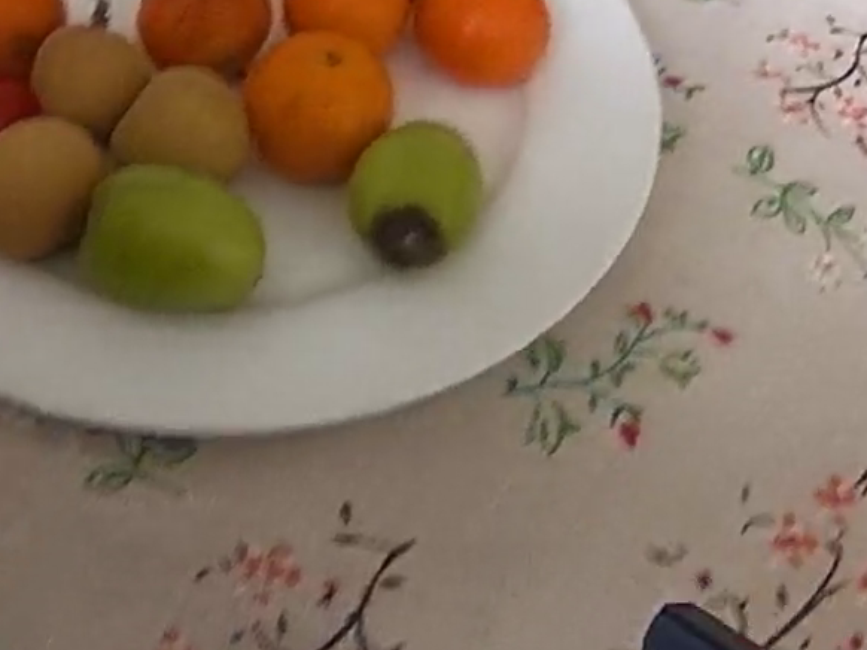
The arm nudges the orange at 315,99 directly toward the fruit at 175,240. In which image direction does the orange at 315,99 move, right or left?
Left.

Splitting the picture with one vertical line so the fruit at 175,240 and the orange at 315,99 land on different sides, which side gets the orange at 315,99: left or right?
Right.

